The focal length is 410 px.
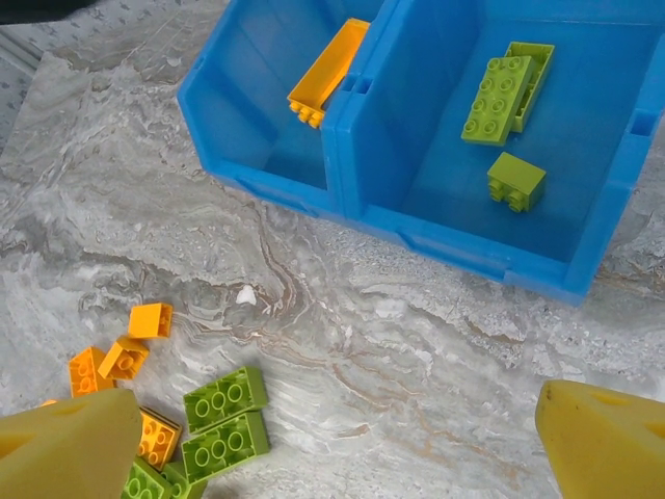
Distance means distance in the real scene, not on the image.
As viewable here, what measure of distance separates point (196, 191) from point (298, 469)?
28.9 centimetres

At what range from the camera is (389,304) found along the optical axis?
0.31 metres

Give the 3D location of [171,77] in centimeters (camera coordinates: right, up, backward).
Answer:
(-21.0, 22.4, -52.2)

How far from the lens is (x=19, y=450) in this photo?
0.211ft

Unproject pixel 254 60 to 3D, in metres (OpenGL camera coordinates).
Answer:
(-0.070, 0.166, -0.353)

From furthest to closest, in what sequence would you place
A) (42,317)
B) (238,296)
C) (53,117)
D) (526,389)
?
(53,117)
(42,317)
(238,296)
(526,389)

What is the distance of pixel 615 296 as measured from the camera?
25.2cm

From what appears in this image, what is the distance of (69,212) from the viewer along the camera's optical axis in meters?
0.52

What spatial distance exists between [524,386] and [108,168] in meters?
0.52

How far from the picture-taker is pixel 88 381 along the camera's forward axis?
37.9cm

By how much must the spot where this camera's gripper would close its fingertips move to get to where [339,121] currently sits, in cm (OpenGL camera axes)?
(0.2, 11.2, -14.8)

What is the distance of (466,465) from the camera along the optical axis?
0.838 ft

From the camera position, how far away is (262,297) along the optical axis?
0.36 meters

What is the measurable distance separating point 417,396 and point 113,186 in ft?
1.42

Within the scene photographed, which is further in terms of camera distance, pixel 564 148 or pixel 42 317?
pixel 42 317

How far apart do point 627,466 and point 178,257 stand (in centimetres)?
40.5

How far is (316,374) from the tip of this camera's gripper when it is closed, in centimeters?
23.0

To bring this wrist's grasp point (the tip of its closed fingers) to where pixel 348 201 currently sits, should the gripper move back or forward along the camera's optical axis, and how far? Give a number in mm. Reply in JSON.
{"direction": "forward", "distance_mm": 179}

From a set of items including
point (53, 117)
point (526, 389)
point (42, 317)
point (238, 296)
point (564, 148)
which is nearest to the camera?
point (526, 389)

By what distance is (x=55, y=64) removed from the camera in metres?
0.67

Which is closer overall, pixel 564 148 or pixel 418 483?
pixel 418 483

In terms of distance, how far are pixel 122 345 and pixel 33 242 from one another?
0.911 ft

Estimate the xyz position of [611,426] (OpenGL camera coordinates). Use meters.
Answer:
(0.048, -0.031, -0.070)

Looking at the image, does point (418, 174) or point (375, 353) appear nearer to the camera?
point (375, 353)

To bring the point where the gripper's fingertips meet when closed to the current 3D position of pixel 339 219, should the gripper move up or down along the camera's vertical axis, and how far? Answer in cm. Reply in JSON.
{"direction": "up", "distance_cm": 5.8}

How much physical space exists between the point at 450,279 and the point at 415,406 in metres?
0.09

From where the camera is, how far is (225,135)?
1.159ft
